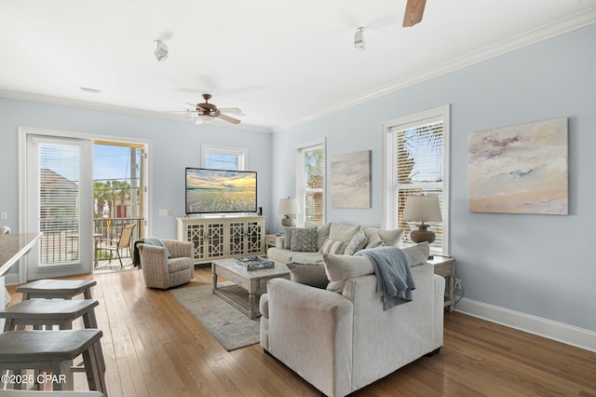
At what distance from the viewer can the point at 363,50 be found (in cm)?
333

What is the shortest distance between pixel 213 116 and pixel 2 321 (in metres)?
3.08

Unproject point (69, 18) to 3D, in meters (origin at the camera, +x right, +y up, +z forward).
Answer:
(-1.96, 1.55, 2.73)

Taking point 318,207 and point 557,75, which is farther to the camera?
point 318,207

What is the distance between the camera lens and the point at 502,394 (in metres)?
2.10

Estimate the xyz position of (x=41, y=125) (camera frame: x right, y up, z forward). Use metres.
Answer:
(-3.89, 1.11, 4.83)

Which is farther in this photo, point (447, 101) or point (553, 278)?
point (447, 101)

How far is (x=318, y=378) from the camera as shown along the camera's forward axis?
6.57 ft

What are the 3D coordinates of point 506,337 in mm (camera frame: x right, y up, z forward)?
(1927, -1289, 2945)

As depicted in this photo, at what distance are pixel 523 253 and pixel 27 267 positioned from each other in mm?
6499

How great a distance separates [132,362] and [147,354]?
0.47ft

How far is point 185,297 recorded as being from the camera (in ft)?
13.4

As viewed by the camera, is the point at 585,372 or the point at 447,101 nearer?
the point at 585,372

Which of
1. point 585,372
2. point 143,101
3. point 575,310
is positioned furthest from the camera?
point 143,101

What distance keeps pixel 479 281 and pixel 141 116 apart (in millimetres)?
5682

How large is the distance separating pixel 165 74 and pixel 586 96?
4362mm

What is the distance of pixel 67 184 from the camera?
5027 mm

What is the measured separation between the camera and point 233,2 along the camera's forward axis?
99.3 inches

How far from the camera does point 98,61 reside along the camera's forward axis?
3578 millimetres

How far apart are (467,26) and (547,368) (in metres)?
2.90

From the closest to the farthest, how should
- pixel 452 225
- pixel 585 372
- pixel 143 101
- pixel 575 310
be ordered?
pixel 585 372, pixel 575 310, pixel 452 225, pixel 143 101

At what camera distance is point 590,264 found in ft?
8.88

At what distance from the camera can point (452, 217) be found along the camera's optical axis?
11.9 ft
